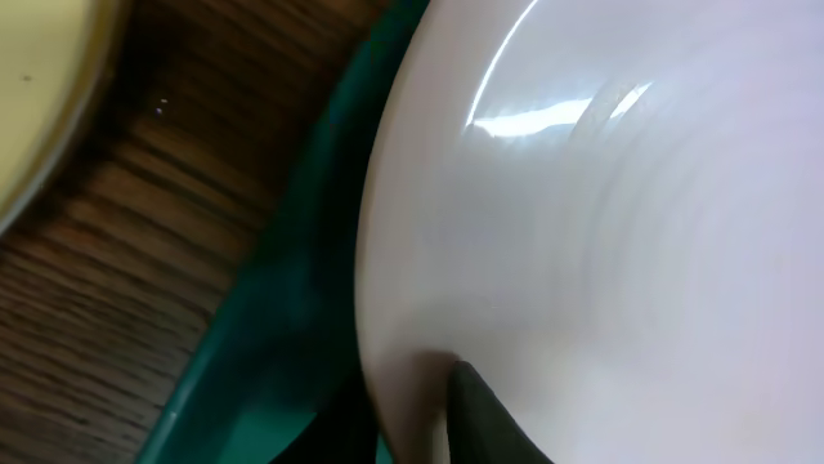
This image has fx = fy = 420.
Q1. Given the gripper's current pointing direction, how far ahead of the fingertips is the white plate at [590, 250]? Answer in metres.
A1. The white plate at [590, 250] is 0.015 metres ahead.

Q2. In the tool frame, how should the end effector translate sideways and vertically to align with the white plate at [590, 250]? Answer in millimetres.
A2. In gripper coordinates, pointing the fingers straight at the white plate at [590, 250] calls for a shift of 42 millimetres right and 26 millimetres up.

